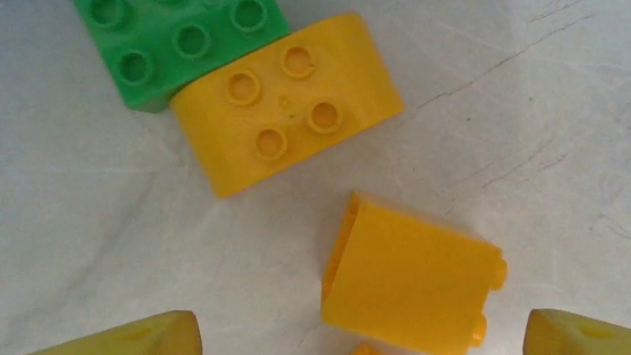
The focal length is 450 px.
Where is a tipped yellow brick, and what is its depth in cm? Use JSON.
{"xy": [410, 284], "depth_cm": 11.1}
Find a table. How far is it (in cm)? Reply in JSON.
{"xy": [593, 61], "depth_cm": 14.5}
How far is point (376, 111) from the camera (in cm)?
12.4
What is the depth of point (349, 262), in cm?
11.0
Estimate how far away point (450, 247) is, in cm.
11.1
